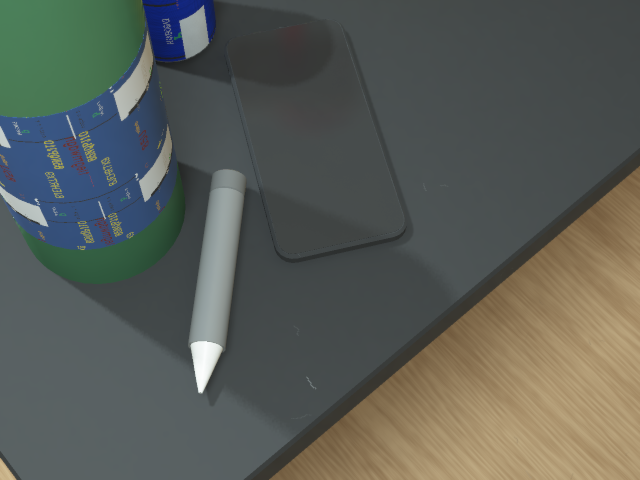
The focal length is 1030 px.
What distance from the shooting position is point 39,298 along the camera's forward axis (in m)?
0.54

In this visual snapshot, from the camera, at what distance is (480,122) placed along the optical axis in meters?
0.59

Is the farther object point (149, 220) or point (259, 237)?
point (259, 237)

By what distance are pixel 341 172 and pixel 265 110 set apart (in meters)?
0.06

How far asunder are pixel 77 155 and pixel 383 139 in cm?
20.5

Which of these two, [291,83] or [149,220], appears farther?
[291,83]

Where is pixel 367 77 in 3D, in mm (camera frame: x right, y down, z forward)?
(28, -95, 602)

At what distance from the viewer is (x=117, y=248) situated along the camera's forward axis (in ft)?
1.68

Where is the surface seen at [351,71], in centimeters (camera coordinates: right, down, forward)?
(1.8, -9.7, 59.4)

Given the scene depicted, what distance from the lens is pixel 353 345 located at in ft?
1.73

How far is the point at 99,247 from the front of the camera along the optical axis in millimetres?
505

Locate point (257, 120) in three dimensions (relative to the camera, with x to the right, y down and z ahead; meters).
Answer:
(-0.035, -0.067, 0.578)

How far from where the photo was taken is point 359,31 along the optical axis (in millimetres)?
618

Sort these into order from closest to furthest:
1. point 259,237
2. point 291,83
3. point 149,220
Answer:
point 149,220 < point 259,237 < point 291,83

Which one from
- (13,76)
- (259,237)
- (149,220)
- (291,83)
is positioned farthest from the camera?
(291,83)

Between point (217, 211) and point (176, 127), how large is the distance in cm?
7.2

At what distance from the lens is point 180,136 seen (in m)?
0.58

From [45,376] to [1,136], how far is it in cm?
14.8

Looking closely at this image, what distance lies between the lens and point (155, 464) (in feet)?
1.63

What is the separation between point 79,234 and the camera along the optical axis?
49.1cm

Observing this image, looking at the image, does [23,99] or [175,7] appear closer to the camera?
[23,99]

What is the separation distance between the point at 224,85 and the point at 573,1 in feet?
0.72

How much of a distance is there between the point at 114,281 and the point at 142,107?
5.11 inches
